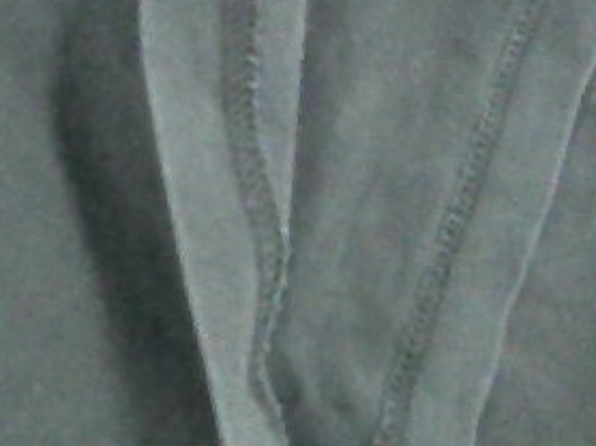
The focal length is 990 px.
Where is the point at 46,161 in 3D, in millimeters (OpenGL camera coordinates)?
(-47, 11, -183)

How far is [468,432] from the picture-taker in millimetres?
203

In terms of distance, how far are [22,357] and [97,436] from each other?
0.064 ft

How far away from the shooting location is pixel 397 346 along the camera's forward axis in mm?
202

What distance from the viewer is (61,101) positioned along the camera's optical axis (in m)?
0.184

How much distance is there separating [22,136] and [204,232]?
0.039 metres

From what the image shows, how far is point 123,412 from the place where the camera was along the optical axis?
0.590ft

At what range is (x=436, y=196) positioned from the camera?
0.685ft

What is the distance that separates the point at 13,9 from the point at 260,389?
0.279 ft

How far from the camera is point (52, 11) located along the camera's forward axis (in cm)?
18.7

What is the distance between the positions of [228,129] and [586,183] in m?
0.086

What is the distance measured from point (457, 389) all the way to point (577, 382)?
30mm

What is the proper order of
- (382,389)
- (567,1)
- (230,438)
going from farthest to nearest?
(567,1) → (382,389) → (230,438)

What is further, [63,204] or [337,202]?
[337,202]

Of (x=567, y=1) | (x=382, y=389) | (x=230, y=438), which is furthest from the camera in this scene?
(x=567, y=1)

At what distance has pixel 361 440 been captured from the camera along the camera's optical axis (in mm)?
195

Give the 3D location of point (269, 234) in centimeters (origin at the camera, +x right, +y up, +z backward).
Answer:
(-0.5, -0.2, -18.2)

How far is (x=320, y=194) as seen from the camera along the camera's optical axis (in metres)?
0.202

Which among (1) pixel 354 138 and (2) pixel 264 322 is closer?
(2) pixel 264 322

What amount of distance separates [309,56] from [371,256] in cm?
4.3

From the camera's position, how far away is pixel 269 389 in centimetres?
17.8

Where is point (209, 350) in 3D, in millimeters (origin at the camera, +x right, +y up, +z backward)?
(-16, -23, -176)

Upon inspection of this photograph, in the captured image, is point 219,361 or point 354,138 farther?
point 354,138
